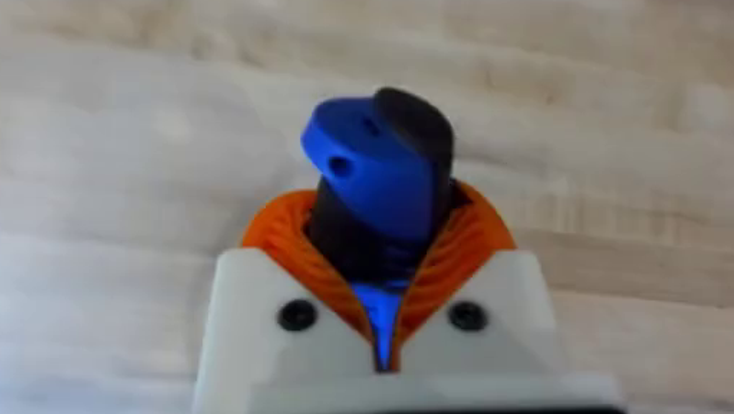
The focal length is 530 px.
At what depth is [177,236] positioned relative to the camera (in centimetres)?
39.1

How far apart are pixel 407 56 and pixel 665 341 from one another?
1.056 feet

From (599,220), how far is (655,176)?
0.215 feet

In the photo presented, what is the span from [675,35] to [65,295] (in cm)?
53.5

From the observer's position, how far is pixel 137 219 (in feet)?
1.268

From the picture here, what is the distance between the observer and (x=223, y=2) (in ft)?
1.292

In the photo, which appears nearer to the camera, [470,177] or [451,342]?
[451,342]

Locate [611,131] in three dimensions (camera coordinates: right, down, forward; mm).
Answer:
(208, -64, 442)

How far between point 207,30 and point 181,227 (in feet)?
0.488

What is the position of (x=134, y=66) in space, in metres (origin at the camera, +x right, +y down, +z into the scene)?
(-0.171, -0.103, 0.385)

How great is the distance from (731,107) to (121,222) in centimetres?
51.8

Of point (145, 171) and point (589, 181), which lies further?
point (589, 181)

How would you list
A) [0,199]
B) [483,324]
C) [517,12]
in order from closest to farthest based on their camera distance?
[483,324] < [0,199] < [517,12]

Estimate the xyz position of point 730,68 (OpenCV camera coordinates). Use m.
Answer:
(0.324, -0.124, 0.459)

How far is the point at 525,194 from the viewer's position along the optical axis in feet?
1.411

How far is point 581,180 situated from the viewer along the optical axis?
1.435 ft

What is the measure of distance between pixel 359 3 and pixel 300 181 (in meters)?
0.149

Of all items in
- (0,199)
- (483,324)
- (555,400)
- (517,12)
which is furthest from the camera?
(517,12)

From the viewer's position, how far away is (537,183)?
1.417 ft

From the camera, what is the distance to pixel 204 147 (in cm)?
39.3

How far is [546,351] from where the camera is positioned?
126 millimetres

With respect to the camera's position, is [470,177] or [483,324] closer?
[483,324]

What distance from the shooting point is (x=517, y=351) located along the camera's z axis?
125 millimetres
